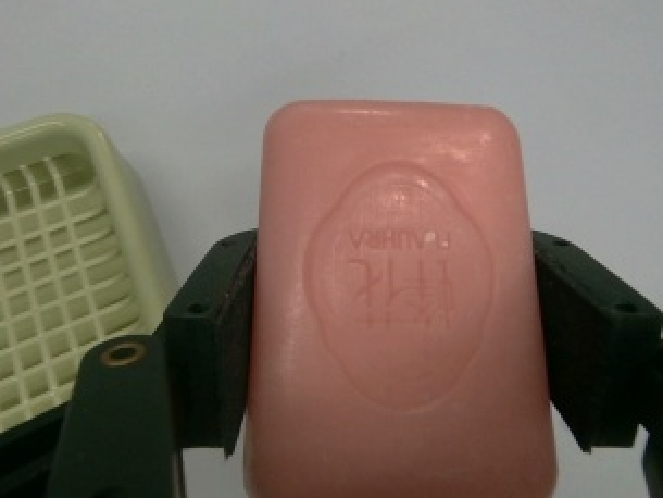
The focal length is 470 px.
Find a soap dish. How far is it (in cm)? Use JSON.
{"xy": [22, 264], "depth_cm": 16.5}
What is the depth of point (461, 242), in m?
0.08
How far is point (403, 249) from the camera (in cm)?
8.1
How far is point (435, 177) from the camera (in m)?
0.08
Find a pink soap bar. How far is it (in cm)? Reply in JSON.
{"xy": [401, 405], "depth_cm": 7.5}
